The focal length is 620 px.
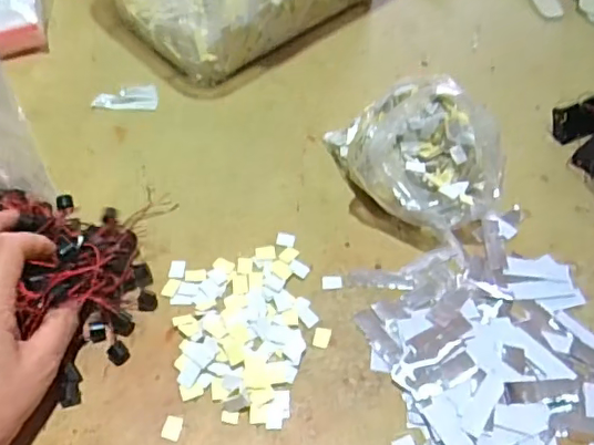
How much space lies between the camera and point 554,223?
1.600 ft

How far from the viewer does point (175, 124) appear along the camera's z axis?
538 millimetres

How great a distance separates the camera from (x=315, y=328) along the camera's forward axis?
0.421 metres

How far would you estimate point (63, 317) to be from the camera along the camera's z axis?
0.385 metres

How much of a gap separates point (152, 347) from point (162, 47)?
0.978 ft

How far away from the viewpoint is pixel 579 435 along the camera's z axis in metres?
0.384

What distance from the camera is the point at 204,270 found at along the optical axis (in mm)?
443

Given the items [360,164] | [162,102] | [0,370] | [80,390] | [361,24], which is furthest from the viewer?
[361,24]

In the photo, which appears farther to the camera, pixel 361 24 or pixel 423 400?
pixel 361 24

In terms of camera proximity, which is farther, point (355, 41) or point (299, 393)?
point (355, 41)

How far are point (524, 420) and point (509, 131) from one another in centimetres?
25.7

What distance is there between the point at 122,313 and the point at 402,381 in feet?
0.612

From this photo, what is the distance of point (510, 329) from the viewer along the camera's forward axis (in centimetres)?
42.5

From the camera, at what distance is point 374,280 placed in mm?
447

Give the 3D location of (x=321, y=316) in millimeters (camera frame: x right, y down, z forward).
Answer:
(17, 64, 428)

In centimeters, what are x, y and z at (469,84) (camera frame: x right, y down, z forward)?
(16.1, -12.9, 58.5)

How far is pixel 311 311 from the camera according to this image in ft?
1.404

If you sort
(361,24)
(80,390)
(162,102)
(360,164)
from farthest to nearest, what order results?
(361,24), (162,102), (360,164), (80,390)

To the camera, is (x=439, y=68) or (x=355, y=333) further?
(x=439, y=68)

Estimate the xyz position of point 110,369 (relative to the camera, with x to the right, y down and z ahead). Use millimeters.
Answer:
(-119, 94, 398)

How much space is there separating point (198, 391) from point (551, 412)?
22.0 cm

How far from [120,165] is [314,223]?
16.4 cm

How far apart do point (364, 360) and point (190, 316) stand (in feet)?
0.392
